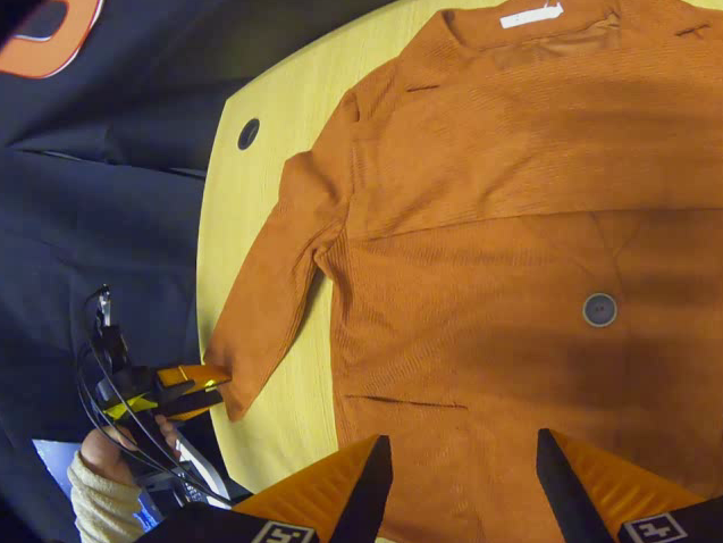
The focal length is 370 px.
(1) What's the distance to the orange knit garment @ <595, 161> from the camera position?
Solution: The distance between the lens and the orange knit garment @ <595, 161> is 17.9 centimetres.
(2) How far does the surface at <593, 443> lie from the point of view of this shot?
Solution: The estimated depth of the surface at <593, 443> from the camera is 17.3 centimetres.
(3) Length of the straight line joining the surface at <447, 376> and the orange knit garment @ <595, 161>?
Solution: Going straight from the surface at <447, 376> to the orange knit garment @ <595, 161> covers 20.0 centimetres.
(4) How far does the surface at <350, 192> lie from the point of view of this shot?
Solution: The scene depth at the surface at <350, 192> is 33.3 centimetres.
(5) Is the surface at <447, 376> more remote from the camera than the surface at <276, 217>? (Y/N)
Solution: N
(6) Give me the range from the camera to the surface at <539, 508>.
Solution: In camera coordinates, the surface at <539, 508> has a depth of 18.8 centimetres.
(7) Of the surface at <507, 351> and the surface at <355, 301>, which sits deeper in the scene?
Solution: Between the surface at <355, 301> and the surface at <507, 351>, the one that lies farther from the camera is the surface at <355, 301>.
